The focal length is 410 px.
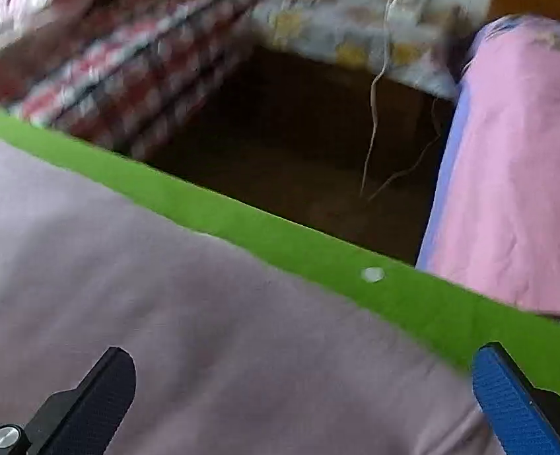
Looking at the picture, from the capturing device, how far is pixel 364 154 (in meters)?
1.088

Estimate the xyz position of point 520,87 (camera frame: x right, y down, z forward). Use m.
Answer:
(0.364, -0.218, 0.521)

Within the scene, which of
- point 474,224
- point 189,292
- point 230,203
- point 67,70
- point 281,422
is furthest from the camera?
point 67,70

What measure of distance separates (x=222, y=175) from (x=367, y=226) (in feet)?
1.389

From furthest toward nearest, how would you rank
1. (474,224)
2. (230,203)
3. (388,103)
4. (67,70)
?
1. (388,103)
2. (67,70)
3. (474,224)
4. (230,203)

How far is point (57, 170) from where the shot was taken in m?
0.260

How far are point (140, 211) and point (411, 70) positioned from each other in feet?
2.482

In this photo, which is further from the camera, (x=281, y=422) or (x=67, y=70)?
(x=67, y=70)

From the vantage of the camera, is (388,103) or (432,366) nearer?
(432,366)

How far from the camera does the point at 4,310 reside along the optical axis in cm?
19.9

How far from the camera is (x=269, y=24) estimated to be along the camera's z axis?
0.904m

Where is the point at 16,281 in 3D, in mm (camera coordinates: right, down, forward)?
(-158, 31, 206)

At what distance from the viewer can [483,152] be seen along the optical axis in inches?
18.86

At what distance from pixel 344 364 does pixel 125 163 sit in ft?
0.668

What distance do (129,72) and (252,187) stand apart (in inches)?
18.74

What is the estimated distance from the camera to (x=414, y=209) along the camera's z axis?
3.433 ft

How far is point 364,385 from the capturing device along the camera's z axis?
6.57 inches

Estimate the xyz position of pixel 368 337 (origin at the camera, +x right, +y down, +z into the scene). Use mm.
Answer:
(41, 51, 181)

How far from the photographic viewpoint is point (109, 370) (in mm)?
92

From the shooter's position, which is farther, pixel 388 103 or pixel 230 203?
pixel 388 103

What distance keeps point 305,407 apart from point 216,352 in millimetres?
47

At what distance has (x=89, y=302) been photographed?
19.6 centimetres

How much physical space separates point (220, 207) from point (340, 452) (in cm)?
15.6
